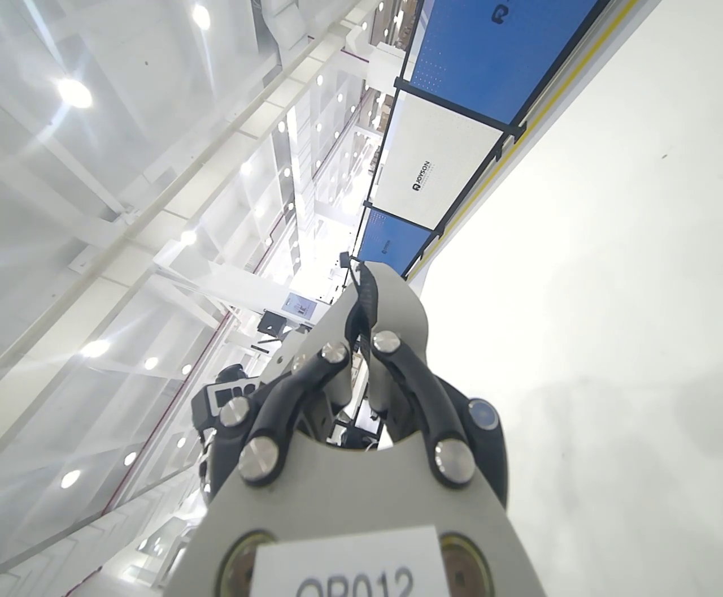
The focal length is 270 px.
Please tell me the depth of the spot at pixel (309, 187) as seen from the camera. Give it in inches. Looks like 289 in.
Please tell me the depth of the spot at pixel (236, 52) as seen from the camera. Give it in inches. Looks like 210 in.
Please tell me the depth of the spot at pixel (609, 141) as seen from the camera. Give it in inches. Looks like 10 in.
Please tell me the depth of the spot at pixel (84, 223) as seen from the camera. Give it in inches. Looks like 157 in.
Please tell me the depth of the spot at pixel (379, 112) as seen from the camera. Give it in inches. Looks like 314 in.
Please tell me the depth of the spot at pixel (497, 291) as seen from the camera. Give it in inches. Looks like 14 in.
